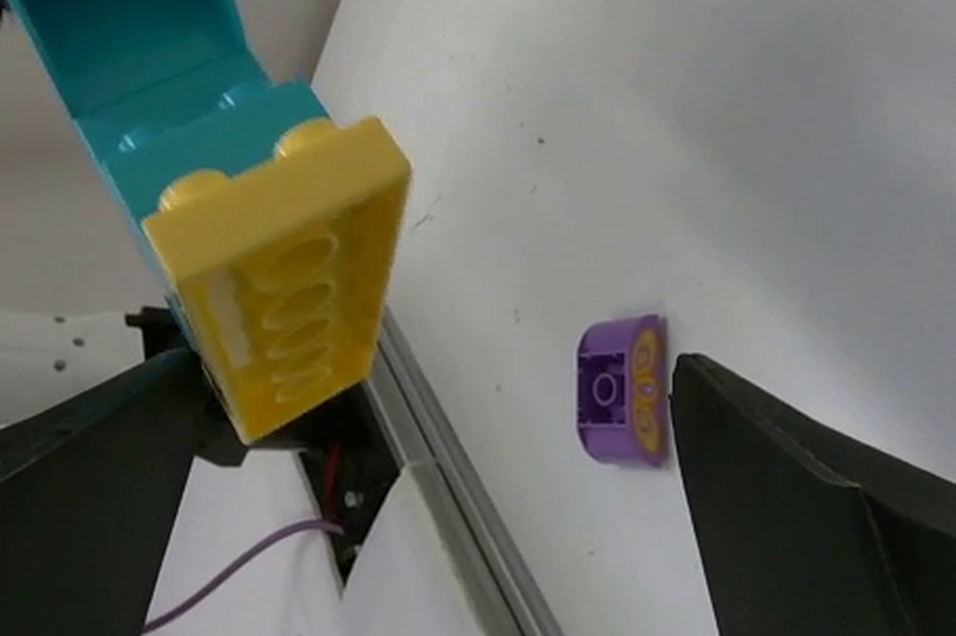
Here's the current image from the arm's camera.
Q1. Should a hand pushing the purple lego @ (622, 353) toward the gripper rest on its left side, camera's view?
A1. no

Q2. Sliding the purple lego @ (622, 353) straight sideways in the image until it meets the yellow lego @ (272, 252), which direction would it travel: right or left?
A2. left

Q3. Turning the photo upside down by spinning it 180 degrees, on which side would the yellow lego @ (272, 252) appear, left or right?
A3. right

Q4. Would a depth camera at this viewpoint give the purple lego @ (622, 353) a greater depth reading than the yellow lego @ (272, 252)?
A4. yes

Q5. Rotate this image 180 degrees: would the yellow lego @ (272, 252) then appear higher than the purple lego @ (622, 353)?
A5. no

